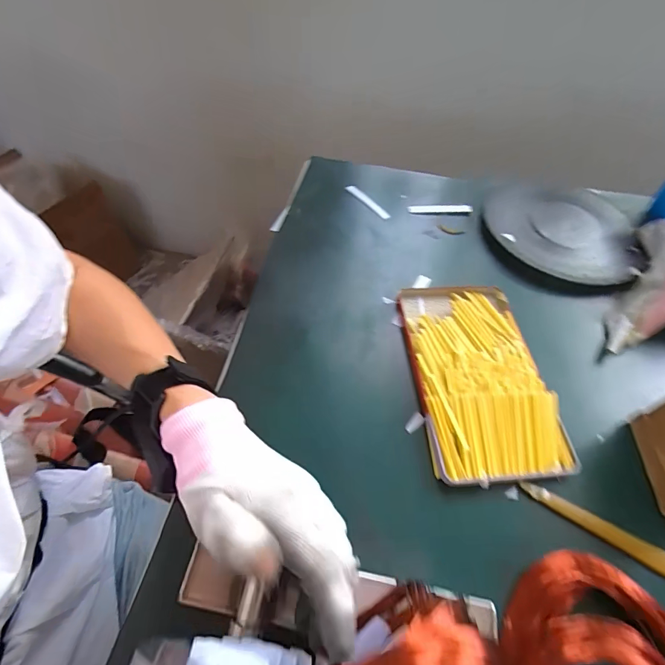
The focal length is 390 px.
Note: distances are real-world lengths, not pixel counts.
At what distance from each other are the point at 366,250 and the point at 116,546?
42.7 centimetres

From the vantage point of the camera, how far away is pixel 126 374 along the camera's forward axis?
11.65 inches

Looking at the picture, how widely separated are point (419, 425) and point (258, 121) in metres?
0.624

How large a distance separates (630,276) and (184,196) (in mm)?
1050

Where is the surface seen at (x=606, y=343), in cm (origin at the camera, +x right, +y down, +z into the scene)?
(28.0, 1.1, 39.4)

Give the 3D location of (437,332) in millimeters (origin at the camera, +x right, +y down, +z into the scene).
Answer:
(104, 0, 384)

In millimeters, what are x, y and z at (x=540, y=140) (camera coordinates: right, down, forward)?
(471, -434, 873)

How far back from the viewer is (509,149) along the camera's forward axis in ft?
2.913

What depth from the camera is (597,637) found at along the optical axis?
0.794 feet

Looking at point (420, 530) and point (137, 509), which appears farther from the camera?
point (137, 509)

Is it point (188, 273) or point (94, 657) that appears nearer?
point (94, 657)

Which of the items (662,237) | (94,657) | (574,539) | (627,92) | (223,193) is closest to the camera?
(574,539)

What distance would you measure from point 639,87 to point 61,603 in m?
1.189

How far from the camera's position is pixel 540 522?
298 millimetres

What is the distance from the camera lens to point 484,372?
1.173 ft

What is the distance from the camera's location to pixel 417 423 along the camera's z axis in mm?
343

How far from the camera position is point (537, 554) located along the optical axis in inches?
11.16

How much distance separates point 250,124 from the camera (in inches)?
28.18

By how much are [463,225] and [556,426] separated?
275 mm

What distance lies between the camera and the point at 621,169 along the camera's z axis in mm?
910

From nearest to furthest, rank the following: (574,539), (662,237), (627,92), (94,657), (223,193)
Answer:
1. (574,539)
2. (94,657)
3. (662,237)
4. (627,92)
5. (223,193)

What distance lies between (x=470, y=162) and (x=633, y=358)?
711 mm
